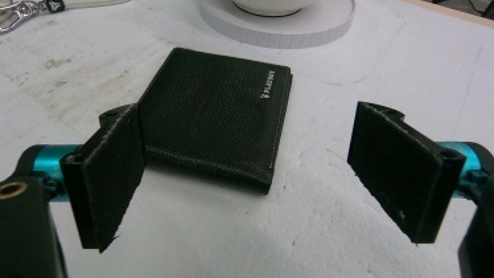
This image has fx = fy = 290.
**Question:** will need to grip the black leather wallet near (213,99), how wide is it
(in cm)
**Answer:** approx. 9.4 cm

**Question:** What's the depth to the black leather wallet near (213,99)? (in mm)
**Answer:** approx. 193 mm

